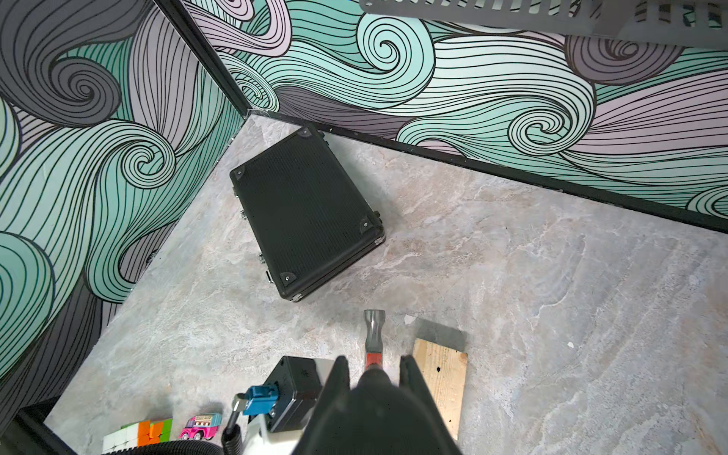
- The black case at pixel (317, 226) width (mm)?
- 205 mm
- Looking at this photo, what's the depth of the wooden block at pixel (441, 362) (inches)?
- 14.8 in
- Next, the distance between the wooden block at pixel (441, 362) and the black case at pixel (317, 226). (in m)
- 0.289 m
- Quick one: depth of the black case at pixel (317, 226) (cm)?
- 46.9 cm
